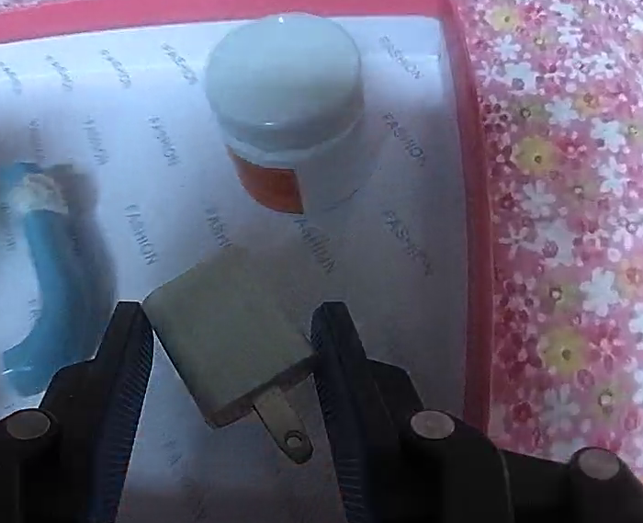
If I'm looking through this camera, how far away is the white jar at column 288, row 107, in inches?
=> 5.1 inches
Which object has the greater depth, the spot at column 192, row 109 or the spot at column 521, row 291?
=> the spot at column 192, row 109
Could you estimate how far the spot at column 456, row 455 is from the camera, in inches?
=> 3.0 inches
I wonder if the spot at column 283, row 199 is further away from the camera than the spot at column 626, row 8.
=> no
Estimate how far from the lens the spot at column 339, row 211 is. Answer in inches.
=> 6.5 inches
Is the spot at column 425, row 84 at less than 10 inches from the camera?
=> yes
